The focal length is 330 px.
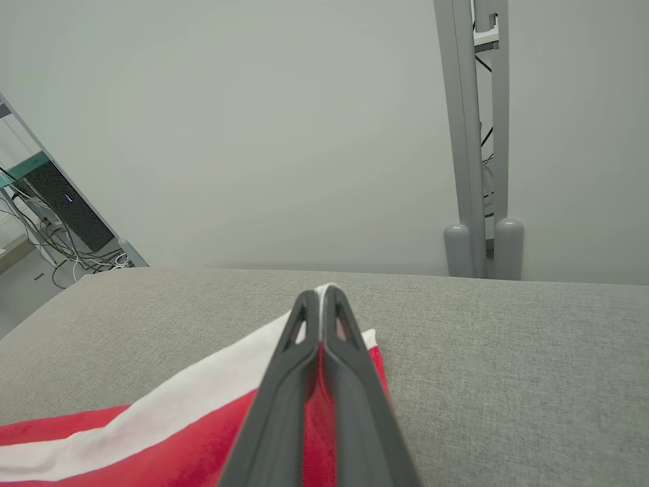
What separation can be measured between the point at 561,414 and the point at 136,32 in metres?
0.692

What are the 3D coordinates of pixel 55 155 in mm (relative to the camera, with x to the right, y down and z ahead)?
(-639, -210, 774)

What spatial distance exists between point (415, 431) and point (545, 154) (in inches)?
16.80

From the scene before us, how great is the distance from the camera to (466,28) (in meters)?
0.400

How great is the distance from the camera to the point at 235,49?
0.501 meters

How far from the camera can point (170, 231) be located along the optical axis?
83.6 centimetres

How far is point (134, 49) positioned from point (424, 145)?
0.487m

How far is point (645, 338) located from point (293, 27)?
0.492m

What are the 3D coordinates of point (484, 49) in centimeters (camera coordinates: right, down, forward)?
(18.7, -22.8, 40.7)

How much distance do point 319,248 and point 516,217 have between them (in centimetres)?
35.5

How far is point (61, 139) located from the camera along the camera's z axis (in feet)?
2.410

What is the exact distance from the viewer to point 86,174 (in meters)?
0.792

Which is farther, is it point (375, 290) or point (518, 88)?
point (518, 88)

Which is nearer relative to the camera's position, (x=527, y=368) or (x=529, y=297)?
(x=527, y=368)

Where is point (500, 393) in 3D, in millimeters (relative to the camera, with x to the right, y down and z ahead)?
(97, 83, 178)

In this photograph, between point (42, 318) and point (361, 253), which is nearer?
point (42, 318)

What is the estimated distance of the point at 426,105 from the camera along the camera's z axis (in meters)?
0.465

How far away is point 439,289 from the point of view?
0.279 metres

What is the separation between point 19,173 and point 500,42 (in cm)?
160.9

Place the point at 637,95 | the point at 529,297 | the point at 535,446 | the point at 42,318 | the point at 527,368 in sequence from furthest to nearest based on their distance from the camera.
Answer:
the point at 42,318 → the point at 637,95 → the point at 529,297 → the point at 527,368 → the point at 535,446

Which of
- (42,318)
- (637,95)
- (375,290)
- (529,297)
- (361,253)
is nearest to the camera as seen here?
(529,297)

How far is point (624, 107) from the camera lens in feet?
1.264

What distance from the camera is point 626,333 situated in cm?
18.0
